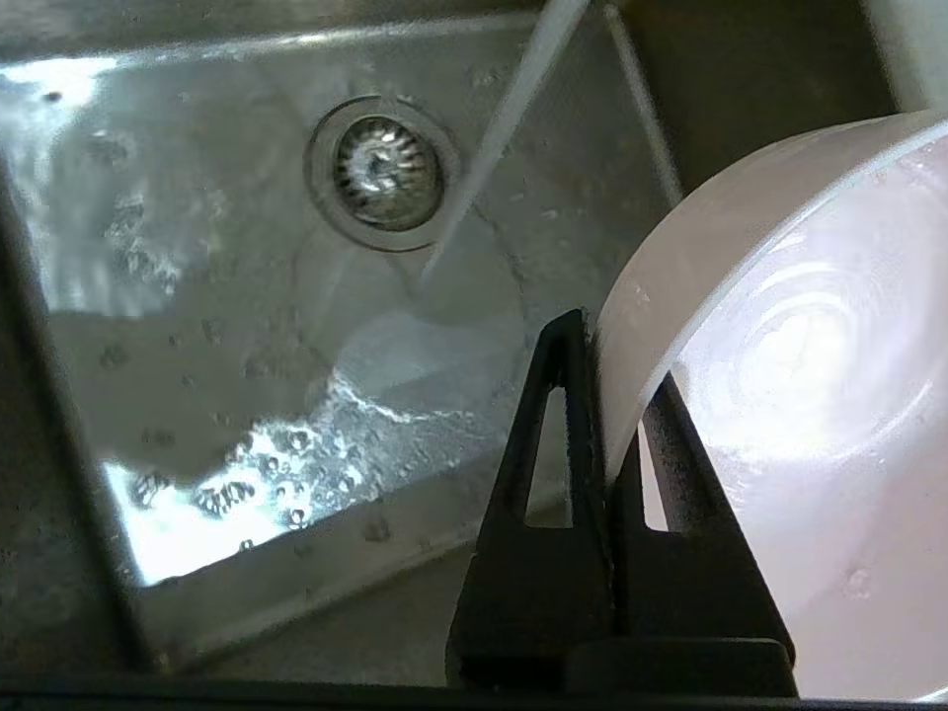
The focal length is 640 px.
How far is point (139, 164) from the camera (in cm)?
41.3
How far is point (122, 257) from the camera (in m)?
0.404
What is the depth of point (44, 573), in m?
0.296
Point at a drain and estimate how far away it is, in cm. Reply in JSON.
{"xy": [380, 159], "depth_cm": 47.3}
